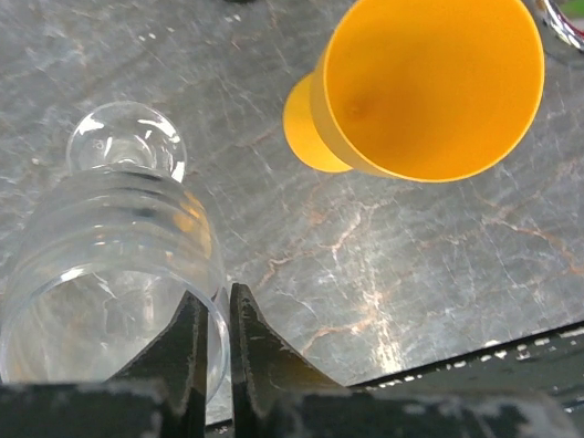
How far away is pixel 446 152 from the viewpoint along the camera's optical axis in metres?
0.228

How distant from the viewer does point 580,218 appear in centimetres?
38.9

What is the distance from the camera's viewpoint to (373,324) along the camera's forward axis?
1.225 ft

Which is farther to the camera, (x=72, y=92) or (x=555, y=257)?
(x=555, y=257)

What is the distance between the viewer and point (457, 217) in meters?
0.374

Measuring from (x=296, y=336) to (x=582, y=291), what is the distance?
0.735ft

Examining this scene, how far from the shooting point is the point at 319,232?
1.179ft

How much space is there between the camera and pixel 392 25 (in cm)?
23.1

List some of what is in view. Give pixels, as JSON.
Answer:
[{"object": "clear ribbed glass", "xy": [110, 266]}]

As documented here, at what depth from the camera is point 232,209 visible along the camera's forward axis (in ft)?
1.141

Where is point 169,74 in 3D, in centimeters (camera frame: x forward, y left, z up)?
(33.1, 8.7, 10.2)

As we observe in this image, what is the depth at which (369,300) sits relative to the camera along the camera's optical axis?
37.1 cm

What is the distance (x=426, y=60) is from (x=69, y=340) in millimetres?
213

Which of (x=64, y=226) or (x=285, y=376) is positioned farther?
(x=64, y=226)

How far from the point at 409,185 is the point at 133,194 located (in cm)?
26.6

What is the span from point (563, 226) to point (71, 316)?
1.215ft

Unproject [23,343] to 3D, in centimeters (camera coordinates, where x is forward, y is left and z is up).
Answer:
(11.9, 7.2, -3.3)

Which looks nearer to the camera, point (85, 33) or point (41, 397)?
point (41, 397)
